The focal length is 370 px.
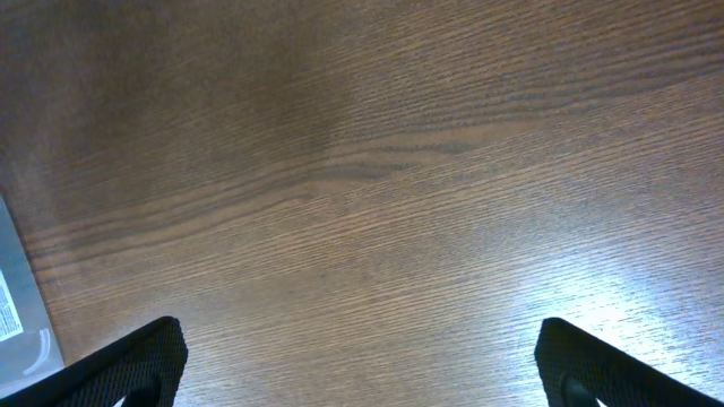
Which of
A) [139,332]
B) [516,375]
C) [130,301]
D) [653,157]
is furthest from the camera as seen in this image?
[130,301]

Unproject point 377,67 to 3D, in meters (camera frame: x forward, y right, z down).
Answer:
(0.217, 0.011, -0.080)

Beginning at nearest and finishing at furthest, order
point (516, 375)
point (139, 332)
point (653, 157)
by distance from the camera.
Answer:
point (139, 332) → point (653, 157) → point (516, 375)

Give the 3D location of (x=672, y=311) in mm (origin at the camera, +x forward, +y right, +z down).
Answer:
(210, 181, 63)

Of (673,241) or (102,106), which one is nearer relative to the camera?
(673,241)

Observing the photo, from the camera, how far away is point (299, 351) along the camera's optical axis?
0.241 metres

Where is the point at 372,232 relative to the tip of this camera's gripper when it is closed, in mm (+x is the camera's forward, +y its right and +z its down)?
(132, 9, -16)

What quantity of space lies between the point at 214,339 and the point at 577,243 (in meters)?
0.239

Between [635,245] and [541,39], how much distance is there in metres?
0.130

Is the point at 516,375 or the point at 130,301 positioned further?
the point at 130,301

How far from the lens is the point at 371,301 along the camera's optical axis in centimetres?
23.2

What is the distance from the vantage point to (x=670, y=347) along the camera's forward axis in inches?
8.36

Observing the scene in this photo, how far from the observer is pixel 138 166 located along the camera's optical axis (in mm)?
243

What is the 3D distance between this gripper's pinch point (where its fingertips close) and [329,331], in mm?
152

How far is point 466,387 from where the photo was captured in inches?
9.04

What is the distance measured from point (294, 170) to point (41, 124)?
0.181 meters

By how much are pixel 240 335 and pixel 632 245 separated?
0.815ft

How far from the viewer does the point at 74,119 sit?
0.804 ft

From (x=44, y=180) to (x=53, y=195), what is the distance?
0.012 metres

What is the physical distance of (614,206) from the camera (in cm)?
20.8

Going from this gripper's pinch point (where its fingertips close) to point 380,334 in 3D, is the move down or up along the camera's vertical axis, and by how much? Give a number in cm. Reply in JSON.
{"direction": "down", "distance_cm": 4.9}

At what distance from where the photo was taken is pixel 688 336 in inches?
8.28

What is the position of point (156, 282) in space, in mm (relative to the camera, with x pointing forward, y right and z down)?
(249, -138, 55)

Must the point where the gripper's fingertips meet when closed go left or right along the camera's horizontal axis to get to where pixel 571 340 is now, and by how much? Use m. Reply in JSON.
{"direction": "right", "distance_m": 0.047}

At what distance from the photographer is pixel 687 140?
20.0 cm

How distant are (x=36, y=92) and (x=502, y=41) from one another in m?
0.303
